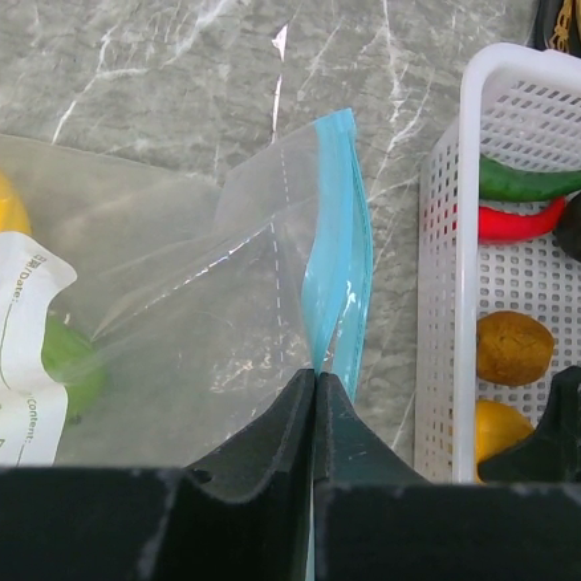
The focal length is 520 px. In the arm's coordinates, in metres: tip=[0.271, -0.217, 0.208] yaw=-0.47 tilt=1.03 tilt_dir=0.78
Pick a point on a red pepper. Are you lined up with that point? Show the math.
Red pepper: at (502, 226)
Spot straight below the gripper: (185, 368)
Offset right in the image ≈ 0.219 m
Offset up in the image ≈ 0.109 m
Image right, in the arm's axes = (cos(yaw), sin(yaw)) = (cos(-0.47), sin(-0.47)) = (0.892, -0.453)
Image up, in the arm's axes = (-sin(yaw), cos(yaw)) = (0.453, 0.892)
Move = offset right × image right + offset up × image up = 0.219 × (0.892, -0.453) + 0.109 × (0.453, 0.892) = (0.245, -0.002) m
Goal = tip + move = (0.271, -0.217) + (0.245, -0.002) = (0.516, -0.219) m
Length of the move = √(0.245² + (-0.002)²) = 0.245 m
Lined up (within 0.02 m)? 0.245 ≥ 0.02, so no
